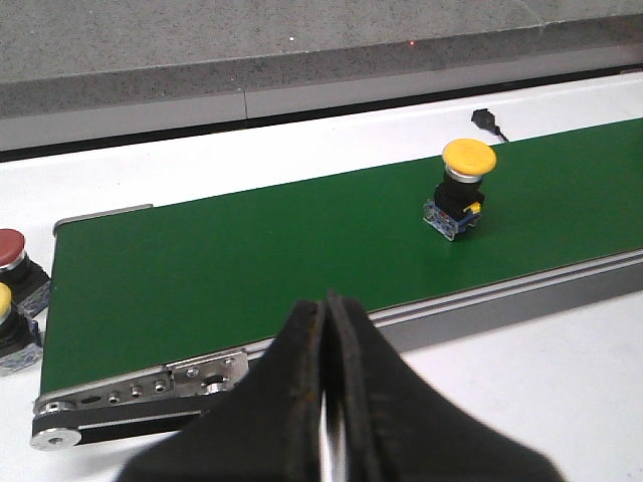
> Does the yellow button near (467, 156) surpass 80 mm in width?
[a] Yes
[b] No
b
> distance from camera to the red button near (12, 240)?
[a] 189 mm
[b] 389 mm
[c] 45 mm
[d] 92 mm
b
